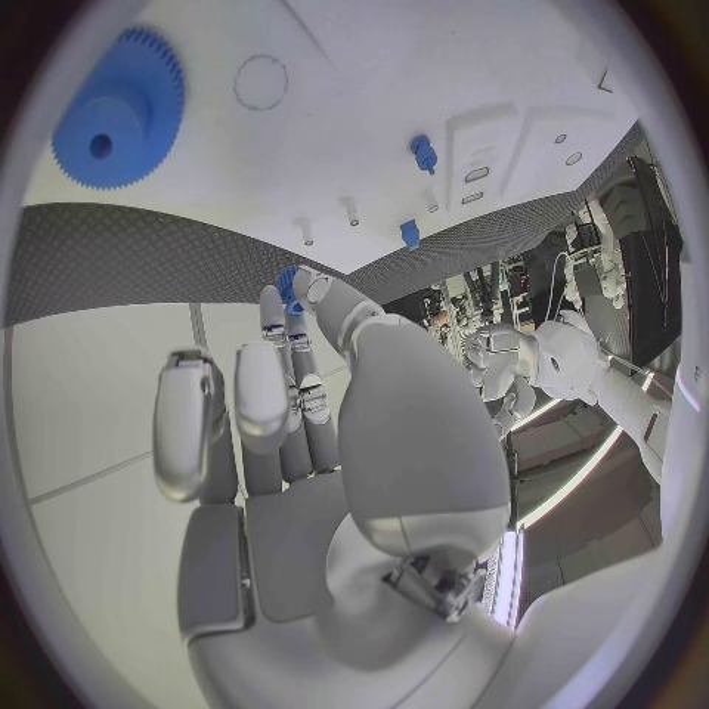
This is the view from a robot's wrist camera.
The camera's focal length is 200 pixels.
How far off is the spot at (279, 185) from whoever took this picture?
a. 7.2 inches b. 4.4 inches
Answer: b
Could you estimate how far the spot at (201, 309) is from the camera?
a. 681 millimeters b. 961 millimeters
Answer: a
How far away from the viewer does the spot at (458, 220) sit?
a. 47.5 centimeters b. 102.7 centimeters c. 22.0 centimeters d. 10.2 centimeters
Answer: c
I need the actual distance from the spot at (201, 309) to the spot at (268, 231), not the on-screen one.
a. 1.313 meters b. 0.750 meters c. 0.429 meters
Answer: b
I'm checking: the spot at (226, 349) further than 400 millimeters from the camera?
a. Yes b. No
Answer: a
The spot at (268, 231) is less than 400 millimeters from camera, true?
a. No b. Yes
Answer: b
